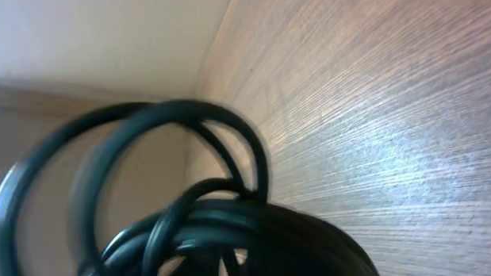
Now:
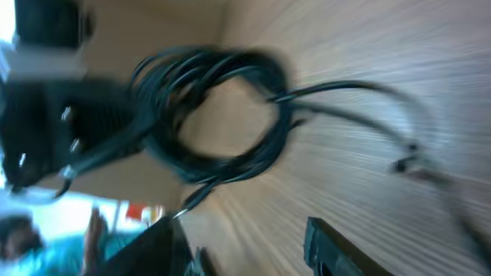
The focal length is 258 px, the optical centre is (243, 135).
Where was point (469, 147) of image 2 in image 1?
out of view
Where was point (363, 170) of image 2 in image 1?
[394, 229]
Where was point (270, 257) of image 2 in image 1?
out of view
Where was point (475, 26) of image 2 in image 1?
[442, 32]
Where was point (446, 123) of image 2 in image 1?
[472, 139]
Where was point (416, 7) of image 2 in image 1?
[370, 38]
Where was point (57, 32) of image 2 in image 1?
out of view
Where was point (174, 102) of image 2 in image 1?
moved
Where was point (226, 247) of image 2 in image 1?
out of view
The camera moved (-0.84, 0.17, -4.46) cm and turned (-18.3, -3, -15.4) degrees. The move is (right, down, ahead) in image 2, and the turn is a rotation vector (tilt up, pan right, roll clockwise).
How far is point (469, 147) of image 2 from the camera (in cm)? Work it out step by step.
Match in image 1: out of view, so can't triangulate
Estimated depth ≈ 15.8 cm
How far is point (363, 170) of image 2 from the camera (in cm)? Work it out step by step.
Match in image 1: (394, 229)
Lens distortion: small
Without the rotation = (394, 229) rotated by (18.3, 3, 15.4) degrees = (381, 181)
Shift in x = 381 - 363 = 18 px
Pixels from centre = 381 - 243 = 138 px
Depth = (focal length × move right - pixels from centre × move ahead) / shift = (258 × (-0.84) - 138 × (-4.46)) / 18 = (-216.72 - (-615.48)) / 18 = 398.76 / 18 = 22.2 cm
